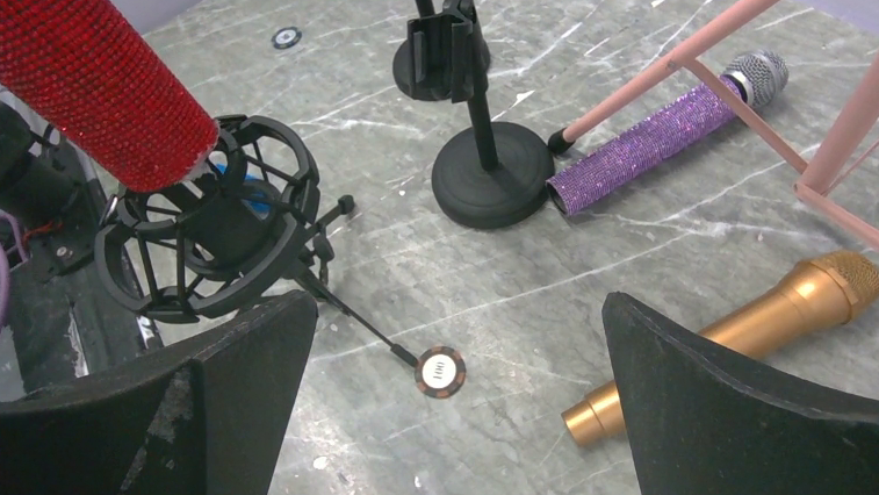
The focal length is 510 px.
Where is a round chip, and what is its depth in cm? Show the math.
Location: (439, 373)
Opposite edges: (415, 372), (466, 372)
Size in pixels = 466 - 415 = 51 px
Actual size ≈ 4.0 cm
Distance from the camera = focal length * actual size / size in pixels = 510 * 4.0 / 51 = 40.0 cm
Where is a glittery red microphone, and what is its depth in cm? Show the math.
Location: (60, 48)
Opposite edges: (44, 116), (124, 18)
Size in pixels = sqrt((124 - 44)^2 + (116 - 18)^2) = 127 px
Actual size ≈ 3.7 cm
Distance from the camera = focal length * actual size / size in pixels = 510 * 3.7 / 127 = 14.9 cm
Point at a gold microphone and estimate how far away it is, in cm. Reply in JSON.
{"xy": [829, 288], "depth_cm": 32.9}
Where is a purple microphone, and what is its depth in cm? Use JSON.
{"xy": [689, 120], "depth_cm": 42.8}
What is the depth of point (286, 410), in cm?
13.0
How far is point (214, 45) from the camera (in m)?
0.671
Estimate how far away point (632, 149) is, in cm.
42.3
